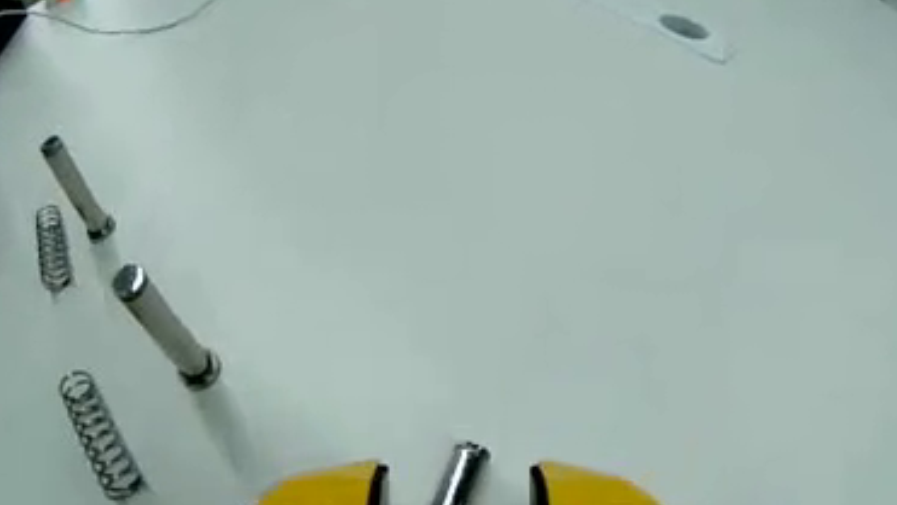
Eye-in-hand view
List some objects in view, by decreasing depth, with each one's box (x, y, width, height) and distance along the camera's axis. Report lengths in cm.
- metal spring: [36, 203, 37, 89]; 18.7 cm
- metal pin: [41, 135, 75, 107]; 16.5 cm
- metal pin: [111, 263, 109, 126]; 15.5 cm
- metal spring: [58, 370, 87, 130]; 14.0 cm

